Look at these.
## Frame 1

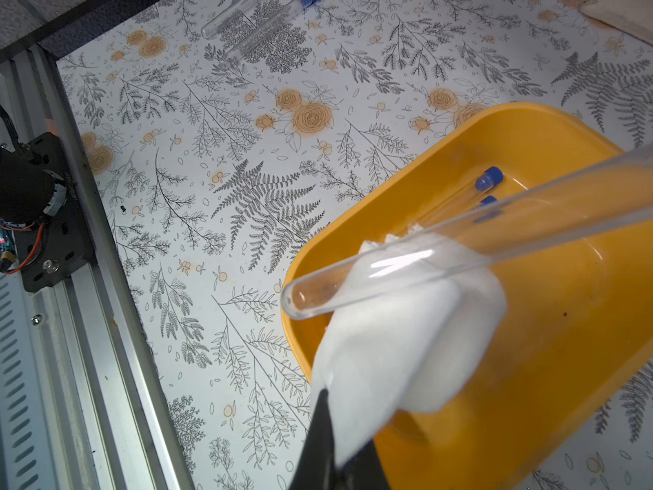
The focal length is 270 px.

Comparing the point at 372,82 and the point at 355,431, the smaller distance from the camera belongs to the point at 355,431.
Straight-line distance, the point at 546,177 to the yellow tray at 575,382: 14.9 cm.
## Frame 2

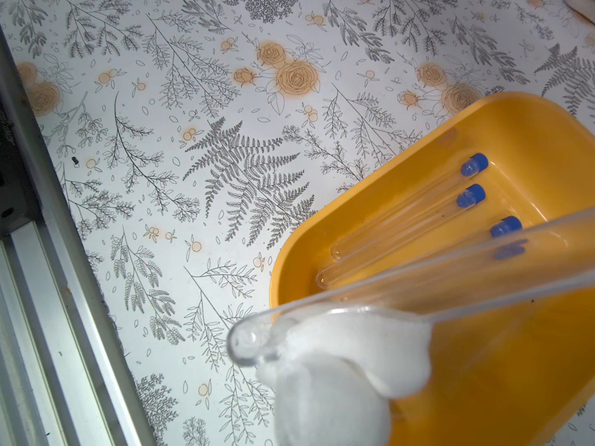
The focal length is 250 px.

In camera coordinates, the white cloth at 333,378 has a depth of 6.4 cm.
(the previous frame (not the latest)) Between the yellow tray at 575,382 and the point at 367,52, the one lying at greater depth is the point at 367,52.
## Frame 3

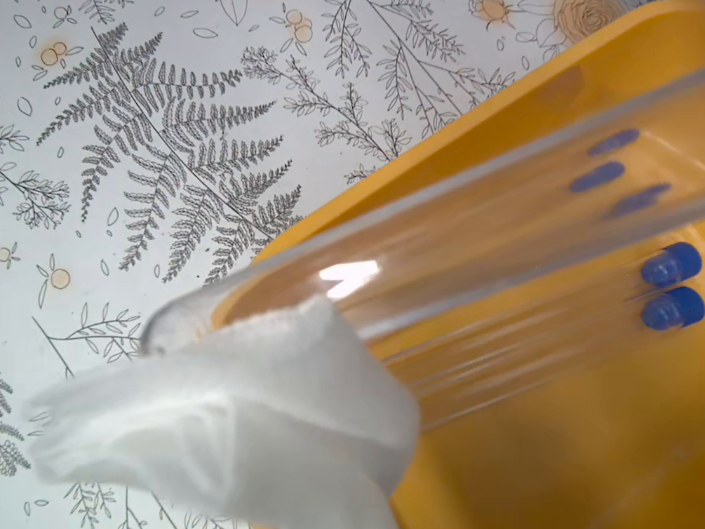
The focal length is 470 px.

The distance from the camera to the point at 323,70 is 23.6 cm.
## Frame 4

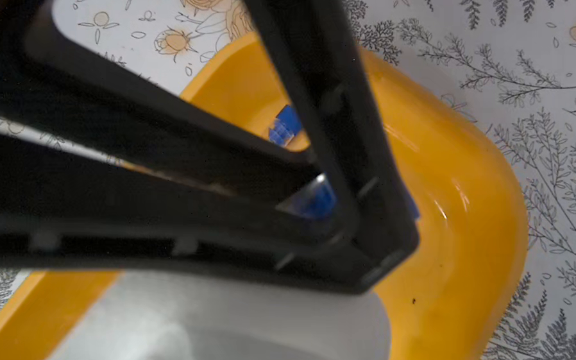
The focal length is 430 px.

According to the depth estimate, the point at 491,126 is 25.5 cm from the camera.
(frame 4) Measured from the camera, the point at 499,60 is 26.4 cm away.
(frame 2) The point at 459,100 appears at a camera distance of 24.2 cm.
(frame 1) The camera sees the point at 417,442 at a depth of 19.1 cm.
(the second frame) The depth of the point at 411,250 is 20.8 cm.
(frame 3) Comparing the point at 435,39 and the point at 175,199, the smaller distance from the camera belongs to the point at 175,199.
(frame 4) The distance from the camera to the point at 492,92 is 26.0 cm.
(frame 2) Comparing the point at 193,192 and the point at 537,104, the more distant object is the point at 193,192.
